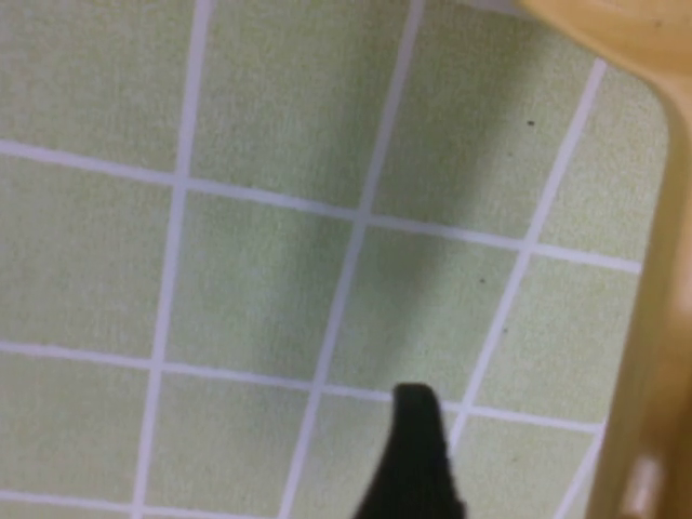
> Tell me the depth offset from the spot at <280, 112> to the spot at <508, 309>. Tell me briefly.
By about 0.023 meters.
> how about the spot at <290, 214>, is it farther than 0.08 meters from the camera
Yes
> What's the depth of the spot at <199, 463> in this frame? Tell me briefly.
The camera is 0.163 meters from the spot at <199, 463>.
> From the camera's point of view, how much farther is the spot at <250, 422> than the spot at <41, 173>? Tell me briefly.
That's about 0.031 meters.
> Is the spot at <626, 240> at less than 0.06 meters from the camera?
No
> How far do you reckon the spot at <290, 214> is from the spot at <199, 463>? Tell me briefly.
Around 0.071 meters, point to point.
